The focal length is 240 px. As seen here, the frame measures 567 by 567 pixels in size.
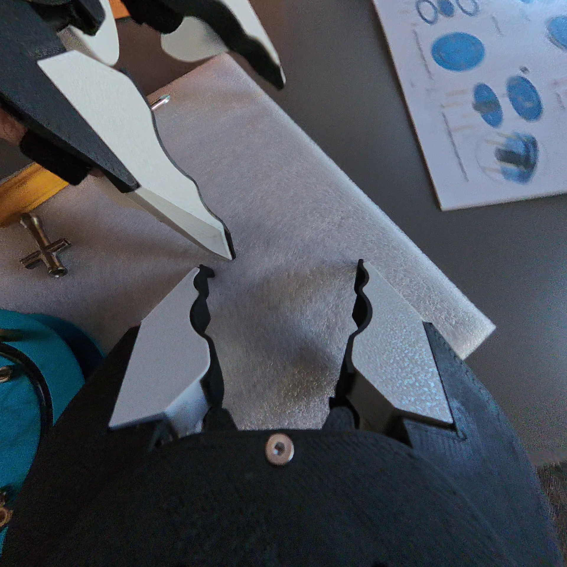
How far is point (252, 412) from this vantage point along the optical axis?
0.132 m

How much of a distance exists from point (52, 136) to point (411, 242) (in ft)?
0.588

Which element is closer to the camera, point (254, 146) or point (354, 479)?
point (354, 479)

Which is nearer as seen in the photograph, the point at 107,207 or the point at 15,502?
the point at 15,502

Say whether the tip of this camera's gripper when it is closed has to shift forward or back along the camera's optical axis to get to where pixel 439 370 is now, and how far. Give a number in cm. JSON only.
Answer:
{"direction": "back", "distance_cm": 8.2}

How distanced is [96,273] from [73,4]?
124mm

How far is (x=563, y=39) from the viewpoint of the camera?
0.185 meters

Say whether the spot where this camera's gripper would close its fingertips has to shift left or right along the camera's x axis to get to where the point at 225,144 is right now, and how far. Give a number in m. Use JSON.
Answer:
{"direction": "left", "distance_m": 0.041}

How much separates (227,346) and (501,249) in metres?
0.184

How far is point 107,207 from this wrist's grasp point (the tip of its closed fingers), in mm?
127

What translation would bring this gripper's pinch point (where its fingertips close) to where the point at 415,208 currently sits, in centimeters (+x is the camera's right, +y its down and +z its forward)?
(9.2, -3.8, 0.9)

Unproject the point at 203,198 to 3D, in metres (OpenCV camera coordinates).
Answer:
(-0.055, -0.059, 0.165)

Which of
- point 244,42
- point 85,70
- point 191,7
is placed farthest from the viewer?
point 244,42

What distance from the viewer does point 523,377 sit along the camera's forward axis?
136 mm

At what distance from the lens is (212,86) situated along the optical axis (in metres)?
0.190

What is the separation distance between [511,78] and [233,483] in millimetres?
298

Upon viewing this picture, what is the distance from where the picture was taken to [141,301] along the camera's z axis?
0.148m

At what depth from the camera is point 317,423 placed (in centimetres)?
13.0

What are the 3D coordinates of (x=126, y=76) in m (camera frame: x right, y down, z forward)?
(-0.059, -0.078, 0.089)

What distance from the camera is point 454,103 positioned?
179 mm

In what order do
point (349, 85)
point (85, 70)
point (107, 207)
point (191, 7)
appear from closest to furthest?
point (85, 70)
point (191, 7)
point (107, 207)
point (349, 85)

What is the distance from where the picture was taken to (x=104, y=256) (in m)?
0.155

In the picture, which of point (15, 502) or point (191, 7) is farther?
point (191, 7)

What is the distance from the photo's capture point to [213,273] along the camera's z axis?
0.497 ft

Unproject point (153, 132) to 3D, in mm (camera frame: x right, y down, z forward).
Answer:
(-54, -62, 98)

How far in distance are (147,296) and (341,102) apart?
200 millimetres
